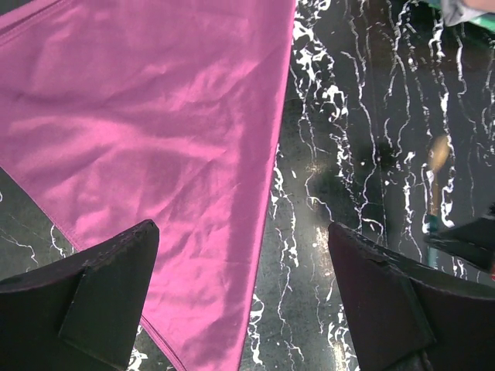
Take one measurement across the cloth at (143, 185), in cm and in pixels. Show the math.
Real size ≈ 25.1 cm
Endpoints: (21, 185), (269, 185)
Size in pixels = 269 - 21 = 248 px
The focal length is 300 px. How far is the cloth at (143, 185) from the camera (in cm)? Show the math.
Distance = focal length · real size / size in pixels = 300 · 25.1 / 248 = 30.4 cm
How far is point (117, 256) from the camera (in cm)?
9.8
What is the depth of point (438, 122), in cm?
43.8
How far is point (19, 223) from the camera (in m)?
0.285
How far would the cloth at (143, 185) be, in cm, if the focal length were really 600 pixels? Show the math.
Distance = focal length · real size / size in pixels = 600 · 25.1 / 248 = 60.7 cm
